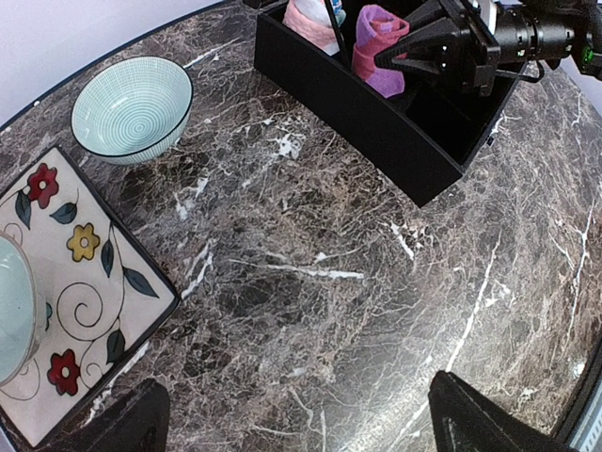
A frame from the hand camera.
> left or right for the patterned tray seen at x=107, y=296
With respect to the fingers, the patterned tray seen at x=107, y=296 is located on the left.
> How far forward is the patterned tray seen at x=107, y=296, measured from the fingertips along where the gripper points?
In the gripper's forward direction, the gap from the tips to the patterned tray seen at x=107, y=296 measures 0.125 meters.
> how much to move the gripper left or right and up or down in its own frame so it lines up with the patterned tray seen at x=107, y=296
Aligning the claw with the patterned tray seen at x=107, y=296 in the tool frame takes 0.155 meters to the left and 0.058 meters down.
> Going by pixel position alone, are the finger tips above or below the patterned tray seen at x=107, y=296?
In the photo, the finger tips are below the patterned tray seen at x=107, y=296.
